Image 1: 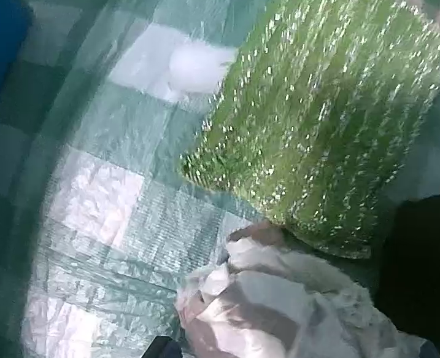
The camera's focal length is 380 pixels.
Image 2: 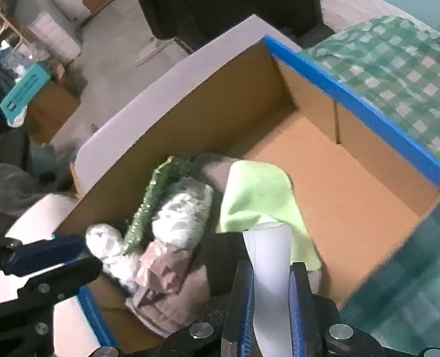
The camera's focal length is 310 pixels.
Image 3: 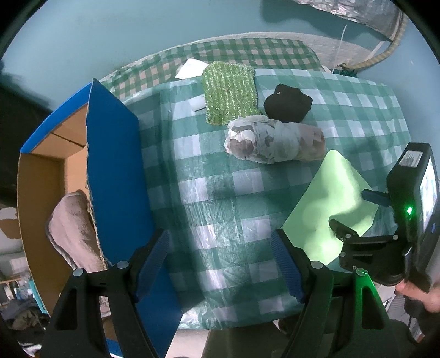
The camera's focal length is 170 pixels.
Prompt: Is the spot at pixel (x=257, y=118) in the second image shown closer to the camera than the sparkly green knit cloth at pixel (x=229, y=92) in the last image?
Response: no

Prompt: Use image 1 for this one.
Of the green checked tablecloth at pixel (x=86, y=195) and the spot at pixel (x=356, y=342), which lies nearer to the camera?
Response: the spot at pixel (x=356, y=342)

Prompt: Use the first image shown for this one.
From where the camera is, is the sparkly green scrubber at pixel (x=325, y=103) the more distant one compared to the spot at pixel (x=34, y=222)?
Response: no

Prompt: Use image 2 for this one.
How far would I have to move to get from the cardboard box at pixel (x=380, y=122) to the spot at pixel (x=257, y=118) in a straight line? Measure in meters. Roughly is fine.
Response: roughly 0.18 m

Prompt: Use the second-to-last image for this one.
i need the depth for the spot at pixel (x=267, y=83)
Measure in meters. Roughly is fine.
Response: roughly 0.33 m

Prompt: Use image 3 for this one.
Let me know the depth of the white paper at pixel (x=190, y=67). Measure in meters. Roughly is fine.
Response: roughly 0.57 m

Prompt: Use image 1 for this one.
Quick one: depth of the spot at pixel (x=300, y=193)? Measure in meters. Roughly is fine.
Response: roughly 0.12 m

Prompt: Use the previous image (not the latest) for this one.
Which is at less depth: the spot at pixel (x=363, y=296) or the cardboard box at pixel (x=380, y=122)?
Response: the cardboard box at pixel (x=380, y=122)

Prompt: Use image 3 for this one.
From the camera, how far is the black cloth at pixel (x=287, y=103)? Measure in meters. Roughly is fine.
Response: roughly 0.17 m

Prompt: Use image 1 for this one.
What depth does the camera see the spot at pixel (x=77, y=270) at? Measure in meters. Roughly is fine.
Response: roughly 0.14 m

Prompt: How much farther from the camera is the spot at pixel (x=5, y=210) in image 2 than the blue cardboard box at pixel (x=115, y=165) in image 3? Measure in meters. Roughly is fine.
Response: 0.77 m

